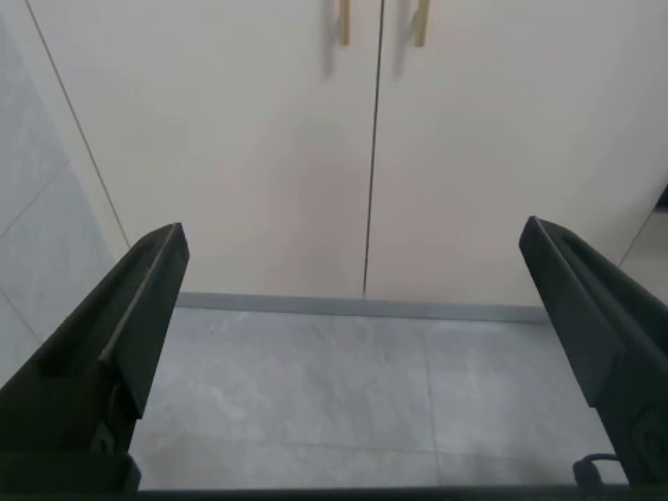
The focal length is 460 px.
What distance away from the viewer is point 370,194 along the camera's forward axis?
64.3cm

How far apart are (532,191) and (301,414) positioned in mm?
514

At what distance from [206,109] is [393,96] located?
0.752 ft

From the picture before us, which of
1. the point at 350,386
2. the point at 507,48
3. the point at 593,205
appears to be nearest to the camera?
the point at 507,48

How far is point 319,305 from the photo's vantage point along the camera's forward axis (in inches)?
35.40

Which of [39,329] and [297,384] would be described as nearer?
[39,329]

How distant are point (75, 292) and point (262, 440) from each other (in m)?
0.376

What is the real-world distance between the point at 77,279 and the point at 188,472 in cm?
35.0

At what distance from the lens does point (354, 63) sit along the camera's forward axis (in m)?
0.514

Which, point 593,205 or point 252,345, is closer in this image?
point 593,205

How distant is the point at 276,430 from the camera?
0.758 meters

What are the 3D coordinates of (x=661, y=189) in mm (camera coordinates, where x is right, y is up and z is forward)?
(443, 82, 616)

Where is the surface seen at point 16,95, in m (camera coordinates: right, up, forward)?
(-0.371, 0.181, 0.514)

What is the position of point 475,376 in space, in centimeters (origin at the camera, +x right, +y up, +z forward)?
(25.7, -23.0, 82.6)

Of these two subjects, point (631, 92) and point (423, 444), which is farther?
point (423, 444)

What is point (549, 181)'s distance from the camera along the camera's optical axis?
61.6 centimetres

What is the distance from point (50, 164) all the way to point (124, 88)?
148 mm

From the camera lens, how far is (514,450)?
74.0 cm

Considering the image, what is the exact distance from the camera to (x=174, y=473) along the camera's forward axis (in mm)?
707

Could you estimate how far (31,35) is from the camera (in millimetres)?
503

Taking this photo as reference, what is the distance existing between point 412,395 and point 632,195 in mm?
464

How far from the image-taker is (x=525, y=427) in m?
0.764

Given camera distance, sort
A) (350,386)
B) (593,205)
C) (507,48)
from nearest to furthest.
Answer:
1. (507,48)
2. (593,205)
3. (350,386)
